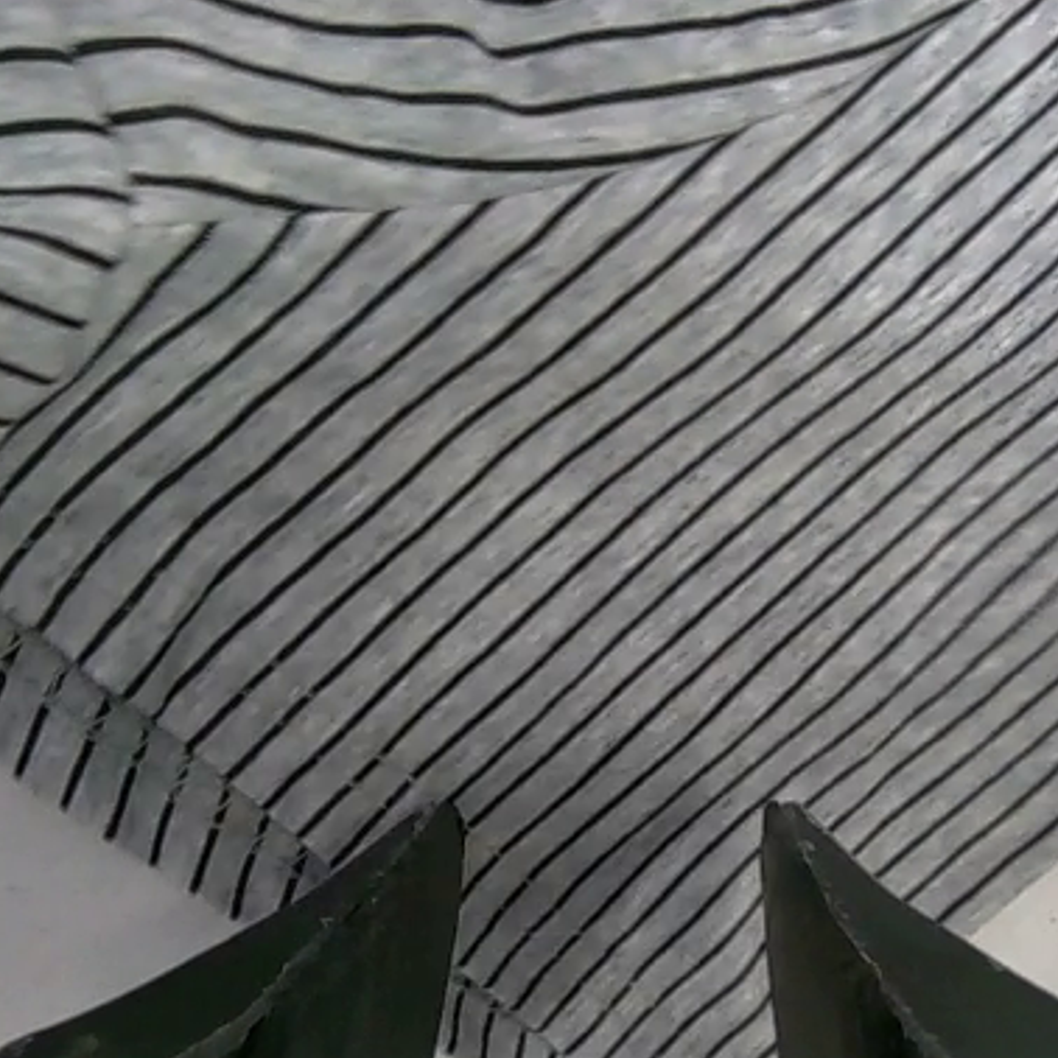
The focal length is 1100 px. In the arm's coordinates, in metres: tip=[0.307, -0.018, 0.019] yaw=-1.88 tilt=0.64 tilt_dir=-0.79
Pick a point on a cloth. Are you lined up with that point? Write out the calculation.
Cloth: at (619, 404)
Where the gripper would land if lowered vertically: (601, 801)
Gap right in the image: about 0.003 m
Gap up in the image: about 0.054 m
Image right, in the arm's axes = (cos(yaw), sin(yaw)) = (cos(-1.88), sin(-1.88)) = (-0.304, -0.953)
Image up, in the arm's axes = (-sin(yaw), cos(yaw)) = (0.953, -0.304)
Move = gap right * image right + gap up * image up = 0.003 * (-0.304, -0.953) + 0.054 * (0.953, -0.304) = (0.051, -0.019) m
New position = tip + move = (0.307, -0.018) + (0.051, -0.019) = (0.358, -0.037) m
Length of the move = sqrt(0.051^2 + (-0.019)^2) = 0.054 m
Lined up (within 0.02 m)? 0.054 >= 0.02, so no
